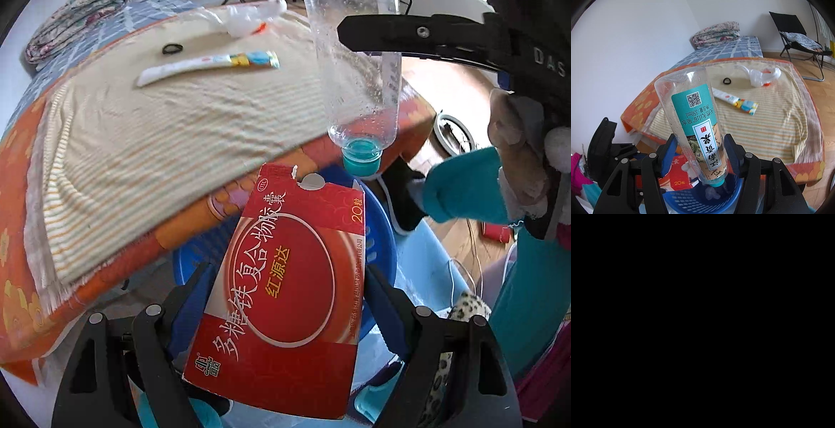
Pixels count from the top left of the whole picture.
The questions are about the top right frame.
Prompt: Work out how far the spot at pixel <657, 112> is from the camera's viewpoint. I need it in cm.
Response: 42.2 cm

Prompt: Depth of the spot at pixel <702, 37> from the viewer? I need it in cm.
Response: 123.3 cm

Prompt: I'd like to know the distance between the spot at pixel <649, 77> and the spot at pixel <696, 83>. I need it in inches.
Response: 40.5 in

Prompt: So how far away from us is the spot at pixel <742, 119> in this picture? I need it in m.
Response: 0.252 m

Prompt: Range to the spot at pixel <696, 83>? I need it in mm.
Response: 85 mm

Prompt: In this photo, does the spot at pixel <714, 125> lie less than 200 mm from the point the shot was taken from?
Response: yes

